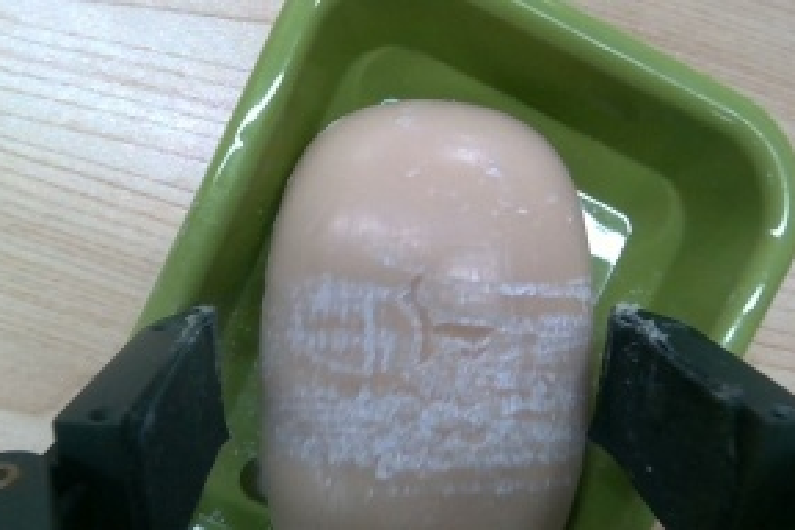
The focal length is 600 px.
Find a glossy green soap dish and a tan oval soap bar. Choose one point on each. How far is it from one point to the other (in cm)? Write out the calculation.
Glossy green soap dish: pixel (677, 155), depth: about 10.7 cm
Tan oval soap bar: pixel (423, 332), depth: about 7.5 cm
Gap across the image: about 5.7 cm
Depth gap = 10.7 - 7.5 = 3.2 cm
Distance = sqrt(gap across the image^2 + depth gap^2) = sqrt(5.7^2 + 3.2^2) = 6.5 cm
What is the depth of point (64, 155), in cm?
12.5
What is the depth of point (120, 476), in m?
0.06
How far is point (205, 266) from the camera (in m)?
0.09
